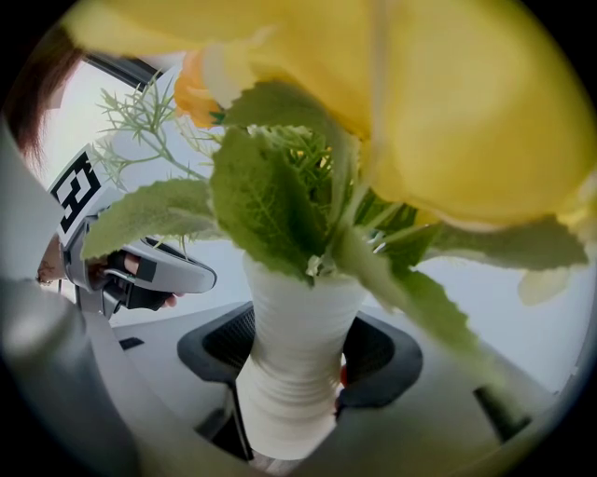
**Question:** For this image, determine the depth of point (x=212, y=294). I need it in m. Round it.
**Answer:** 0.34

